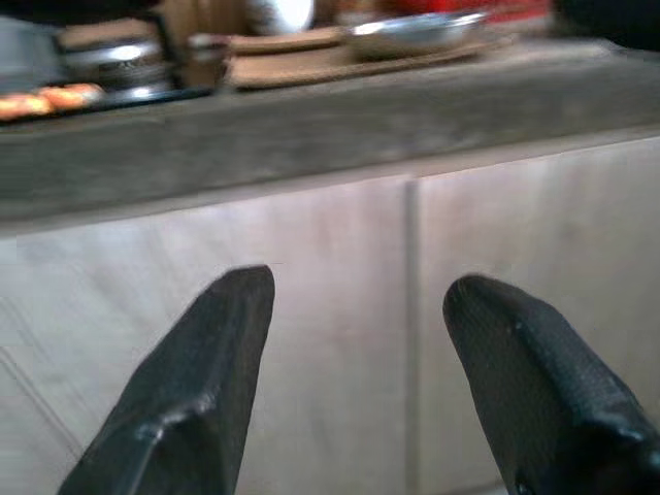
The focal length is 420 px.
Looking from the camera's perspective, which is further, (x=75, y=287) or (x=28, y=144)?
(x=75, y=287)

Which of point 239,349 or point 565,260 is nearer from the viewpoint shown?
point 239,349

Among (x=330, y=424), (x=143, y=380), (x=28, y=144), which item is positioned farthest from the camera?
(x=330, y=424)

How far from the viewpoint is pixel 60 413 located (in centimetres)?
57.7

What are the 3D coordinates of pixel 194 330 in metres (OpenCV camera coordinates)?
(-0.023, 0.013, 0.070)

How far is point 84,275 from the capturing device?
0.456m

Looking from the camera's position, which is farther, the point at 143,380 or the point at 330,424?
the point at 330,424

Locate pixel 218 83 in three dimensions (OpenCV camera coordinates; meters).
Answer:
(-0.115, -0.167, 0.418)

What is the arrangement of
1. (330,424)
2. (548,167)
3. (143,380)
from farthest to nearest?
(330,424) → (548,167) → (143,380)

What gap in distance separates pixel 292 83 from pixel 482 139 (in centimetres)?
20.0

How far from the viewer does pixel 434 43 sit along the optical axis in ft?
1.350

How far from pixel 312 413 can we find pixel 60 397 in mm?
348

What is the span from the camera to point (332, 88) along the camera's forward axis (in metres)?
0.386

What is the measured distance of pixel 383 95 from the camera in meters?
0.392

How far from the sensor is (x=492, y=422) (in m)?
0.081

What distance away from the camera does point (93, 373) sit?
543 millimetres

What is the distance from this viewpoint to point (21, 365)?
51.8 cm

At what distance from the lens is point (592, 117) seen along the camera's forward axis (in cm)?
43.8

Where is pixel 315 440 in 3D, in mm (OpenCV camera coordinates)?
(-30, 313, 697)

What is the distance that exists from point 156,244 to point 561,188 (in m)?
0.455

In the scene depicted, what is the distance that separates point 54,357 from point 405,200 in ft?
1.523

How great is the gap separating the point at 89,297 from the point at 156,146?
204 mm

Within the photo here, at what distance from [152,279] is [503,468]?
460mm
